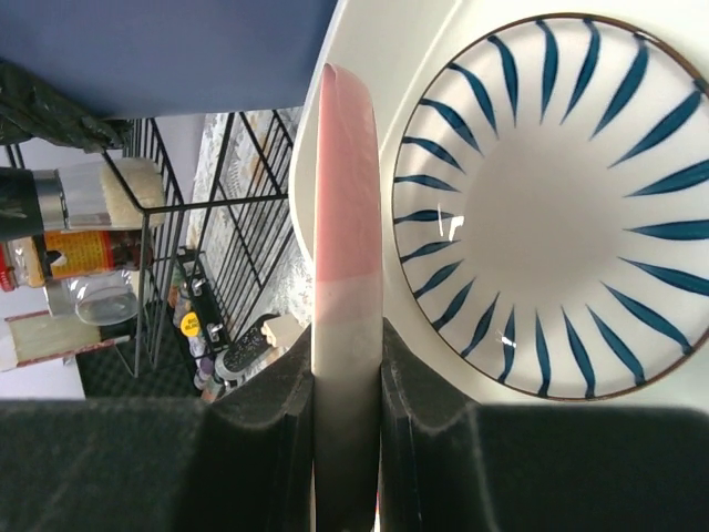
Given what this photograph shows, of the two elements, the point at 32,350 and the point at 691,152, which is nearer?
the point at 691,152

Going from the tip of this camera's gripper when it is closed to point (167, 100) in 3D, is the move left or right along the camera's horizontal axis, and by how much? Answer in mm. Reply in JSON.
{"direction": "left", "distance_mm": 104}

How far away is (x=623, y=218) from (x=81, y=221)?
384 millimetres

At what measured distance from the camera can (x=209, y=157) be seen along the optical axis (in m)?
0.680

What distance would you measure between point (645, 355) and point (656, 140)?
0.099 meters

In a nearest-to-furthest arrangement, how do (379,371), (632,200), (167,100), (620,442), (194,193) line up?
(620,442), (379,371), (632,200), (167,100), (194,193)

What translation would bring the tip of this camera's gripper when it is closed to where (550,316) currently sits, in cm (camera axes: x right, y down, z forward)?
(11.1, 0.6, 9.5)

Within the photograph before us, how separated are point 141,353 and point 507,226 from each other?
60.0 cm

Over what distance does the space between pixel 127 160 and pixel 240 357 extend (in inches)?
14.53

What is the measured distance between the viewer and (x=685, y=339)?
0.190 metres

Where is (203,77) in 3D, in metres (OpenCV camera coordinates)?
(-0.084, -0.107, 0.239)

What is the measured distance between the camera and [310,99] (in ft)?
0.894

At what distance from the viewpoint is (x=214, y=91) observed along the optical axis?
0.256 meters

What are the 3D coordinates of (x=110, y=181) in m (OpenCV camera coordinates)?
(-0.200, -0.073, 0.352)

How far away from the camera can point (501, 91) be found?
0.781 ft

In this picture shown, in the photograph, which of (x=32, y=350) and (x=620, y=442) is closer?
(x=620, y=442)

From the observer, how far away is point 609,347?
0.219 meters

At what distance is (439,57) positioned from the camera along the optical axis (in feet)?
0.870

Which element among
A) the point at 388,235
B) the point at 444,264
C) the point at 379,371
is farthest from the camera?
the point at 388,235

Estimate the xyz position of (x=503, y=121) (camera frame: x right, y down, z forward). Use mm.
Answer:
(83, -84, 242)

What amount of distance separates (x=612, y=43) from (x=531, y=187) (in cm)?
7.5

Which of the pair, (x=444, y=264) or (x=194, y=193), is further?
(x=194, y=193)

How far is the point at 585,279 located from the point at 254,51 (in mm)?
218

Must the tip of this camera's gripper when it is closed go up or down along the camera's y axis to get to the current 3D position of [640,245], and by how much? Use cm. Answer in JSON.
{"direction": "up", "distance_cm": 3.1}

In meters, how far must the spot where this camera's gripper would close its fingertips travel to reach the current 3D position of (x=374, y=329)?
0.052

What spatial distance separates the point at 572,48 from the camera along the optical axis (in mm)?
203

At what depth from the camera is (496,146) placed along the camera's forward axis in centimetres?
24.9
